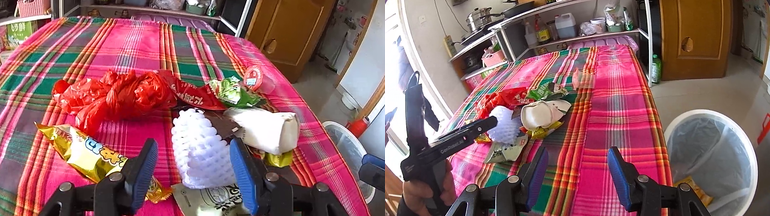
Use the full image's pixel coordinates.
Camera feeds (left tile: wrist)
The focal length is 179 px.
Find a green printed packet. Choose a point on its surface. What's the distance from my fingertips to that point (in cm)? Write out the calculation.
Where the fingertips would meet: at (192, 142), depth ≈ 13.1 cm
Green printed packet: at (233, 90), depth ≈ 19.5 cm
Ahead = object depth − fingertip depth = 19.5 − 13.1 = 6.4 cm
Right of the fingertips ≈ 4.5 cm
Down from the fingertips ≈ -4.0 cm
Total distance = √(ahead² + right² + down²) = √(6.4² + 4.5² + (-4.0)²) = 8.8 cm
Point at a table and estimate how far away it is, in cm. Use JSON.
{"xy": [126, 47], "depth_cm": 29.7}
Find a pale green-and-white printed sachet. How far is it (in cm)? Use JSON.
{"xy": [213, 212], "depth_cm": 11.5}
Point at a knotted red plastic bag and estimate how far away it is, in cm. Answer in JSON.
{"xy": [114, 97], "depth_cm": 14.8}
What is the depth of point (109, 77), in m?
0.153
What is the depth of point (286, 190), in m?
0.063
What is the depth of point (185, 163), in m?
0.123
